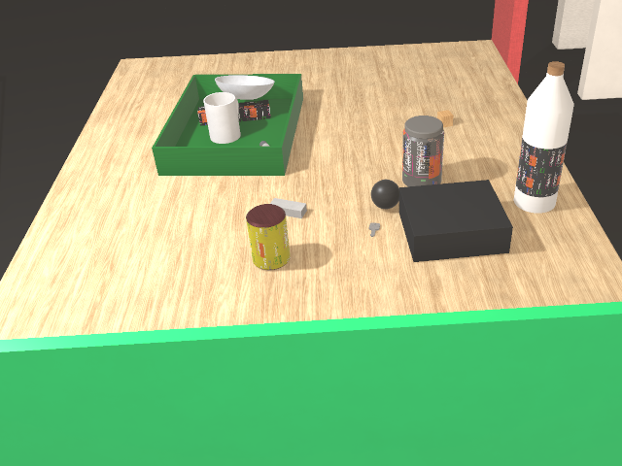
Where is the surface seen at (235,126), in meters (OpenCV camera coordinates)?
(-0.188, -0.266, 1.702)

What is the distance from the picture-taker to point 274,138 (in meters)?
1.72

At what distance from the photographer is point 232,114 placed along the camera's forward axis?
1.68m

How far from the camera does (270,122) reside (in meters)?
1.78

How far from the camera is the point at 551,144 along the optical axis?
129.6 centimetres

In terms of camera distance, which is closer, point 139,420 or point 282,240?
point 139,420

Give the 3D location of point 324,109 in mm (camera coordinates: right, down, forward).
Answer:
(36, -336, 1835)

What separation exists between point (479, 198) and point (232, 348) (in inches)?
28.60

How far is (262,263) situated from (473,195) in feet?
1.46

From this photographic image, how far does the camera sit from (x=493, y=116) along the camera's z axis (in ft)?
5.72

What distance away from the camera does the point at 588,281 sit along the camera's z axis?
122.0 centimetres

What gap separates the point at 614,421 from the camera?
88.5 centimetres

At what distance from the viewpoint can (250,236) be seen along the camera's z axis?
4.187ft

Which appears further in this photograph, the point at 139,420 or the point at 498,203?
the point at 498,203

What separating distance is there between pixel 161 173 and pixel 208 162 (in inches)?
4.70

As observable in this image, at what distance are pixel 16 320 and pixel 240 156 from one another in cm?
58.6

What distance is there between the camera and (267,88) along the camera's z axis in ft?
5.73

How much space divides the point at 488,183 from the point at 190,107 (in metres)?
0.86

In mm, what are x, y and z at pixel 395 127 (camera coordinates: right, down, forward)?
(216, -271, 1729)

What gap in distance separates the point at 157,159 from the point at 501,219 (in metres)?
0.79
